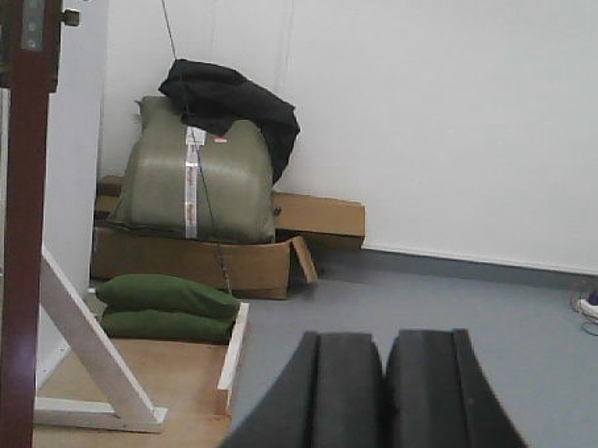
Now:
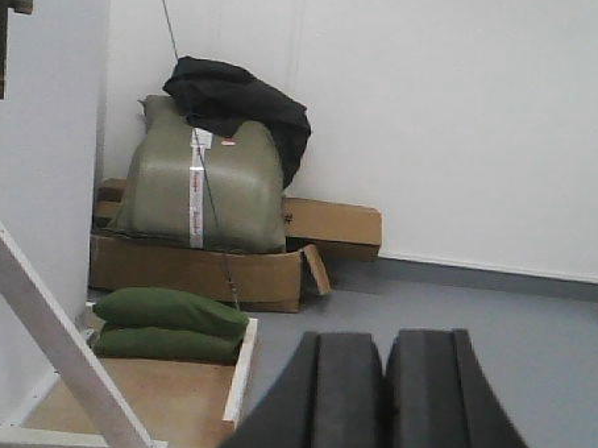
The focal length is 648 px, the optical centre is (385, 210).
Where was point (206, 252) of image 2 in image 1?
[200, 242]
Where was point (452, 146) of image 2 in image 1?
[432, 144]
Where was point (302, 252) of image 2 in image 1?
[290, 242]
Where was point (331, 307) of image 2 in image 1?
[317, 295]
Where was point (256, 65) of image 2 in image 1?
[247, 66]
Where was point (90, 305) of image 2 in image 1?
[92, 290]
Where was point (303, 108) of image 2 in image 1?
[292, 108]
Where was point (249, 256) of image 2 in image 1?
[240, 246]
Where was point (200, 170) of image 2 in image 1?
[195, 166]
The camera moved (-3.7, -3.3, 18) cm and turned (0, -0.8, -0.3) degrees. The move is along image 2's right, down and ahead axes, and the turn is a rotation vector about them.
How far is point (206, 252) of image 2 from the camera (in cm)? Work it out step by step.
Same point in image 1: (200, 242)
Lens distortion: small
Without the rotation = (200, 242) rotated by (0, 0.8, 0.3) degrees = (210, 241)
Shift in y = 241 - 252 = -11 px
Pixels from centre = 241 - 210 = 31 px
Depth = (focal length × move down - pixels from centre × move ahead) / shift = (648 × (-3.3) - 31 × 18) / (-11) = (-2138.4 - 558) / (-11) = -2696.4 / (-11) = 245.1 cm
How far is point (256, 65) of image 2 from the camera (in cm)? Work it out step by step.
Same point in image 1: (247, 66)
Lens distortion: small
Without the rotation = (247, 66) rotated by (0, 0.8, 0.3) degrees = (257, 66)
Shift in x = 257 - 256 = 1 px, too small to triangulate
Estimated depth ≈ 285.8 cm
